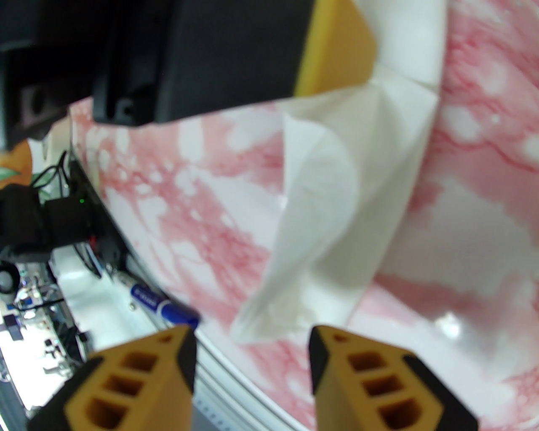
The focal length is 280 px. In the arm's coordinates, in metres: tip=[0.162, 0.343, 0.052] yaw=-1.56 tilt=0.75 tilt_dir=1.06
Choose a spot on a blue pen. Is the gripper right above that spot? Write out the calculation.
Blue pen: at (160, 304)
Where the gripper would land: (320, 294)
Offset right in the picture ~ -0.136 m
Offset up in the picture ~ -0.050 m
Picture right, in the arm's axes = (cos(yaw), sin(yaw)) = (cos(-1.56), sin(-1.56)) = (0.011, -1.000)
Picture up, in the arm's axes = (-sin(yaw), cos(yaw)) = (1.000, 0.011)
Move = offset right * picture right + offset up * picture up = -0.136 * (0.011, -1.000) + (-0.050) * (1.000, 0.011) = (-0.051, 0.135) m
Goal = tip + move = (0.162, 0.343) + (-0.051, 0.135) = (0.111, 0.478) m
Distance to move = sqrt((-0.051)**2 + 0.135**2) = 0.144 m
Lined up (within 0.02 m)? 0.144 >= 0.02, so no
